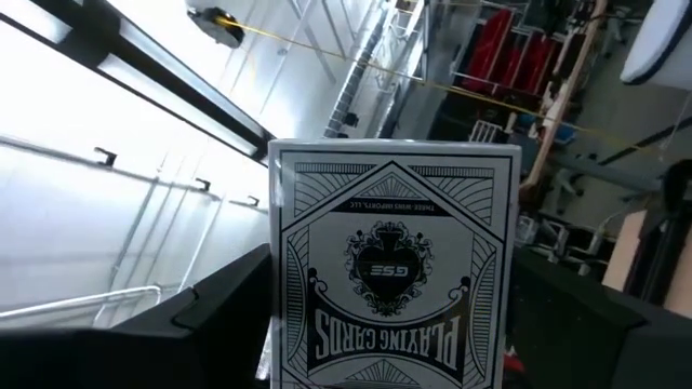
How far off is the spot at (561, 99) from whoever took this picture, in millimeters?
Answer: Relative to the camera, the spot at (561, 99) sits at a depth of 2016 millimeters.
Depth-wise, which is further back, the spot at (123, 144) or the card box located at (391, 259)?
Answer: Between the spot at (123, 144) and the card box located at (391, 259), the one lying at greater depth is the spot at (123, 144).
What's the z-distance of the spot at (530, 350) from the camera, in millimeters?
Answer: Looking through the camera, the spot at (530, 350) is about 83 millimeters away.
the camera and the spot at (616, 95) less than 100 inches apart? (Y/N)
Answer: N
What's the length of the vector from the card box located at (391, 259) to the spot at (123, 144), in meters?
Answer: The segment joining the card box located at (391, 259) and the spot at (123, 144) has a length of 2.619 meters.
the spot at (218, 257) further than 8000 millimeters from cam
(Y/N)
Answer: N
